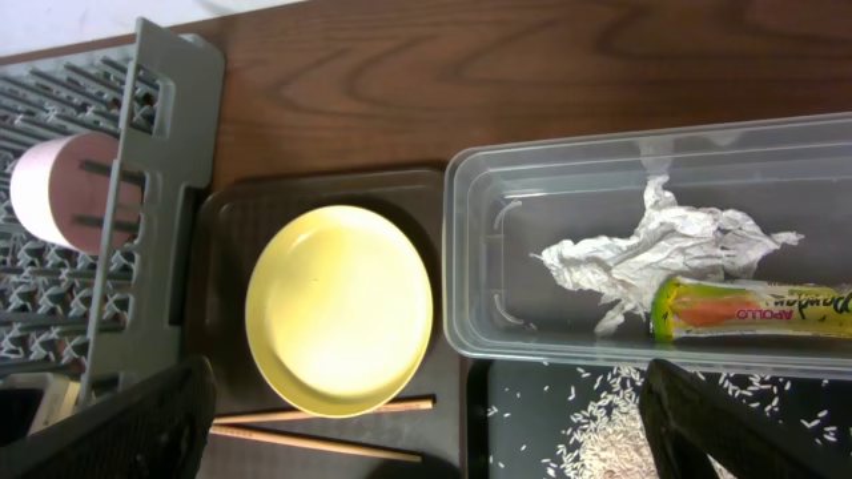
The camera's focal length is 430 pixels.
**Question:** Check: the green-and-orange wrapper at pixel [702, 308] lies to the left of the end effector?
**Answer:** No

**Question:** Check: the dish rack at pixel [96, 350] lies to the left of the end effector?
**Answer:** Yes

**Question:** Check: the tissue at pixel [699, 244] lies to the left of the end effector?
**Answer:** No

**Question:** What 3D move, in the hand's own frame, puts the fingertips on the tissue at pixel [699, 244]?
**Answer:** Right 19.0 cm / down 5.6 cm / forward 19.7 cm

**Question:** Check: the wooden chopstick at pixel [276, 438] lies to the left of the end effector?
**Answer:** Yes

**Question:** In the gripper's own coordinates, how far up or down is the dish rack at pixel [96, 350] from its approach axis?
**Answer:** Down 16.7 cm

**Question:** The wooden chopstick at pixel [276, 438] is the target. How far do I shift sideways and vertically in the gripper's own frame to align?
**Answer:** Left 13.8 cm / down 26.7 cm

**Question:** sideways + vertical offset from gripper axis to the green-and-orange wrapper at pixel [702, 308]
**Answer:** Right 18.6 cm / down 9.1 cm

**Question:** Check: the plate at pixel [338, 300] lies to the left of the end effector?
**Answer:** Yes

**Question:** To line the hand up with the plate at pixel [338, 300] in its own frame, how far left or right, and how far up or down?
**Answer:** Left 8.0 cm / down 14.9 cm

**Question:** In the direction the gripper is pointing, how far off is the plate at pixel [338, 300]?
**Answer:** 27.1 cm

